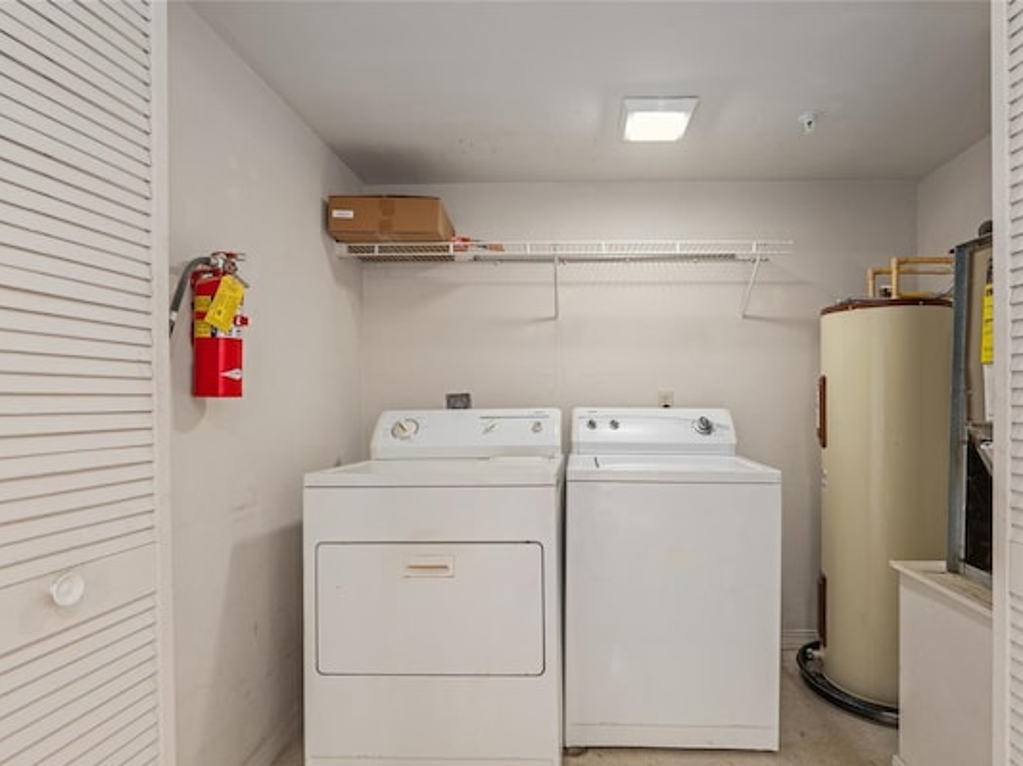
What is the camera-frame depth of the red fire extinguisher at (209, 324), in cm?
152.2
